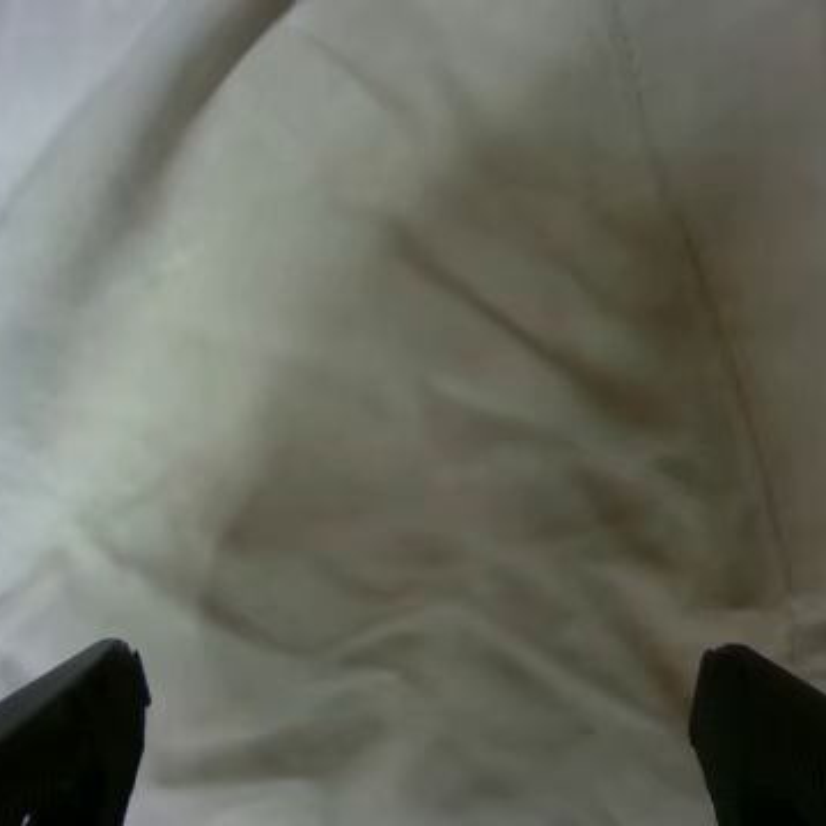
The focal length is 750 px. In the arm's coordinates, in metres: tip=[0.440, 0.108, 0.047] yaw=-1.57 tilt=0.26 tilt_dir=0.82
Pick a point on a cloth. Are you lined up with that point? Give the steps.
Cloth: at (558, 466)
Spot straight below the gripper: (464, 540)
Error right in the picture ≈ 0.017 m
Error up in the picture ≈ 0.014 m
Picture right, in the arm's axes = (cos(yaw), sin(yaw)) = (cos(-1.57), sin(-1.57)) = (0.001, -1.000)
Picture up, in the arm's axes = (-sin(yaw), cos(yaw)) = (1.000, 0.001)
Move = error right · picture right + error up · picture up = 0.017 · (0.001, -1.000) + 0.014 · (1.000, 0.001) = (0.014, -0.017) m
Target = tip + move = (0.440, 0.108) + (0.014, -0.017) = (0.454, 0.091) m
Distance to move = √(0.014² + (-0.017)²) = 0.022 m
Lined up (within 0.02 m)? 0.022 ≥ 0.02, so no
